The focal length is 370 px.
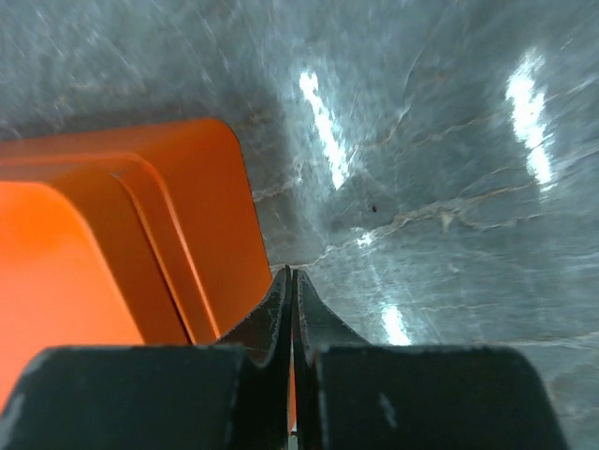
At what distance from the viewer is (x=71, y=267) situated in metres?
0.115

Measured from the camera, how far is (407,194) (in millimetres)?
145

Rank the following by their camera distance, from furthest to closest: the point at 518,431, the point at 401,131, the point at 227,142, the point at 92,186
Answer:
the point at 227,142 > the point at 401,131 > the point at 92,186 > the point at 518,431

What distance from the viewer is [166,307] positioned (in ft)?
0.423

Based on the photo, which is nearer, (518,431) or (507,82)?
(518,431)

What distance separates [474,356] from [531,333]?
0.142 metres

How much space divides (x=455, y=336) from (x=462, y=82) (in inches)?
4.39

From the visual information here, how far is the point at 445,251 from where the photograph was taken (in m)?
0.151

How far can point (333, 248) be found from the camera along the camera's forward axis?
0.171 m

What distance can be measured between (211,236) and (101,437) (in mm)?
113

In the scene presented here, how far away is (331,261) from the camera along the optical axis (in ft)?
0.574

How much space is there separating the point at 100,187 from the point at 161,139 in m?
0.036

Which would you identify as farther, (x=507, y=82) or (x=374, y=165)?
(x=374, y=165)

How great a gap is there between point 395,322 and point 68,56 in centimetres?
20.5

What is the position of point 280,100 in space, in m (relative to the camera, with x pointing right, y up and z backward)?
(-0.007, 0.050, -0.146)

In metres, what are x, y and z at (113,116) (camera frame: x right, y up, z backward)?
(-0.093, 0.055, -0.183)

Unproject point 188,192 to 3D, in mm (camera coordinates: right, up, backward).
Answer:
(-40, 12, -134)

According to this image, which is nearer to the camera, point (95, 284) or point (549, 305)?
point (95, 284)

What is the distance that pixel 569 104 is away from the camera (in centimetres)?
11.1

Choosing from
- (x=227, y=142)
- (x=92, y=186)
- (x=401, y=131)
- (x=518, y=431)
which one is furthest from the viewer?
(x=227, y=142)

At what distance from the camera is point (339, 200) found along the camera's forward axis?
158 millimetres

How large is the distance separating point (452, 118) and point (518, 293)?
0.253 ft

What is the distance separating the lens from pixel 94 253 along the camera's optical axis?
0.107 m
